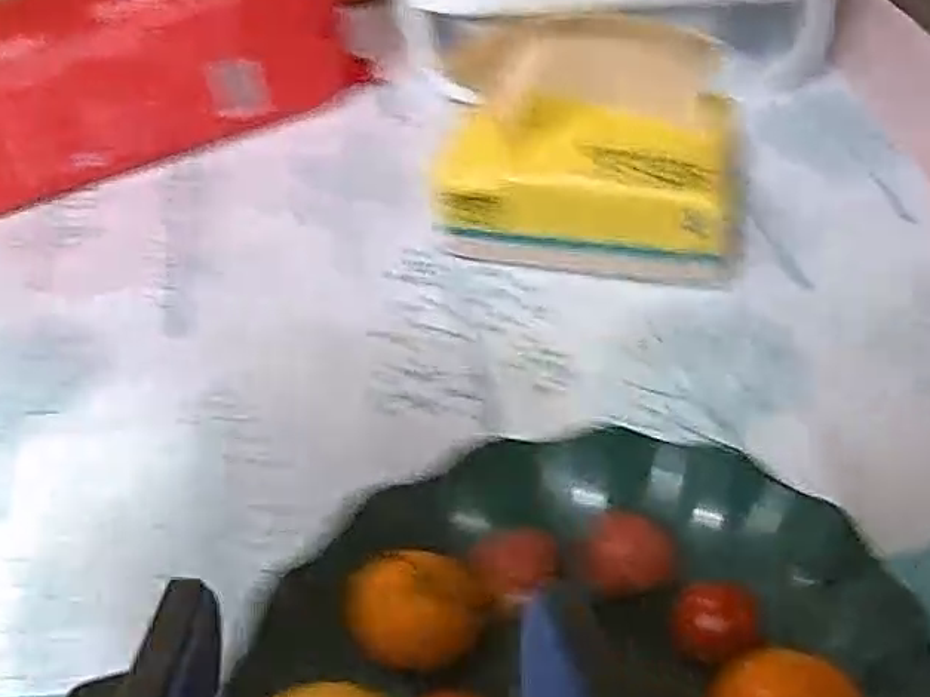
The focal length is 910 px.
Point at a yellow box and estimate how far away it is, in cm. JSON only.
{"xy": [559, 178], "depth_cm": 38.5}
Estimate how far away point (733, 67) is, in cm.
49.5
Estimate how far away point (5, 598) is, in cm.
34.9
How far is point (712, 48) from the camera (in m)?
0.35
